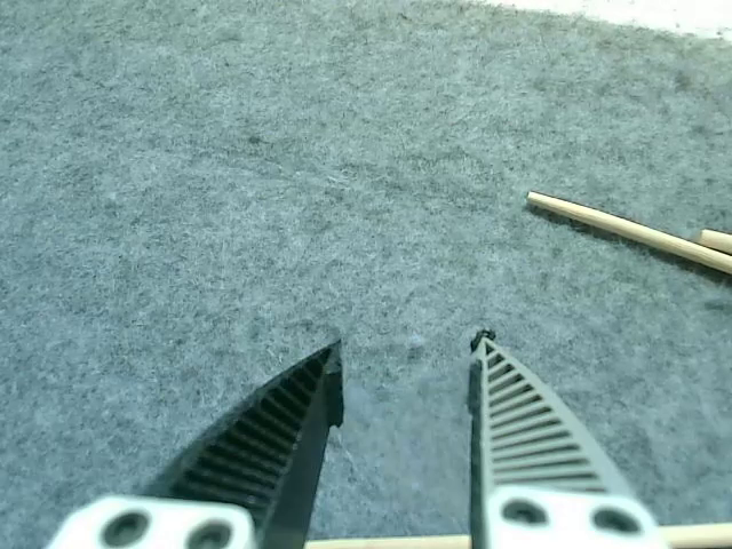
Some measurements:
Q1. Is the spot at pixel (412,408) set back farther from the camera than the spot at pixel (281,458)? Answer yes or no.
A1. yes

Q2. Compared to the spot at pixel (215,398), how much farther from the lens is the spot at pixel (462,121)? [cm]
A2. roughly 3.8 cm

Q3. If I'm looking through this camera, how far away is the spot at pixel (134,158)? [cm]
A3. roughly 21.8 cm

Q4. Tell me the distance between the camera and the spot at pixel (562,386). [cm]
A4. roughly 16.3 cm

